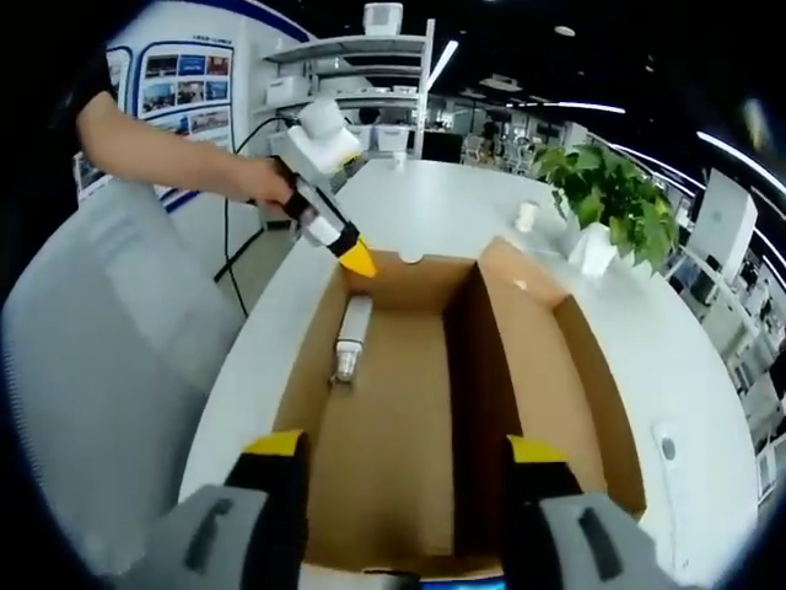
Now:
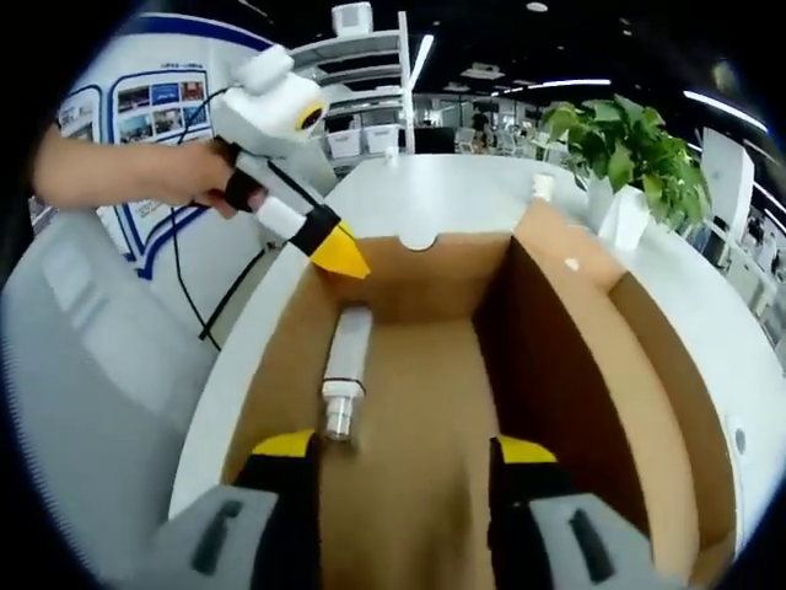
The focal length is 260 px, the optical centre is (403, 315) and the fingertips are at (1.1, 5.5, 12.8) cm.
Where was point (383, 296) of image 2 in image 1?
[381, 290]
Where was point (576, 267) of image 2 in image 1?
[524, 287]
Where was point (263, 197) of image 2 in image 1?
[313, 215]
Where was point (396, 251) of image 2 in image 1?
[395, 262]
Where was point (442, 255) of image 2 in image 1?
[426, 268]
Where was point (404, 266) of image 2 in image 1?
[399, 272]
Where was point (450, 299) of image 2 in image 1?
[428, 298]
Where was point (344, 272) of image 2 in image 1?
[359, 271]
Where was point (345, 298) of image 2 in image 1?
[355, 287]
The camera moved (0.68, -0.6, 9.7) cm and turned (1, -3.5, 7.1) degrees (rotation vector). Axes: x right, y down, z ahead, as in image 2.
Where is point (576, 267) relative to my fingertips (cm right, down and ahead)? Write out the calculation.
Match in image 1: (524, 287)
Lens distortion: too large to triangulate
Depth by eye: about 20.4 cm
Right of the camera: about 16.4 cm
Down from the camera: about -4.6 cm
Offset = (right, down, depth) - fingertips = (16.4, -4.6, 20.4) - (1.1, 5.5, 12.8) = (15.3, -10.1, 7.6) cm
Would the fingertips close on that exact spot? no
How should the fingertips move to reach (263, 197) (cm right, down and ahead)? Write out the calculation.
Match in image 1: (313, 215)
Lens distortion: too large to triangulate
Depth by eye: about 13.7 cm
Right of the camera: about -9.1 cm
Down from the camera: about -7.7 cm
Offset = (right, down, depth) - fingertips = (-9.1, -7.7, 13.7) - (1.1, 5.5, 12.8) = (-10.2, -13.2, 0.9) cm
Would the fingertips close on that exact spot? no
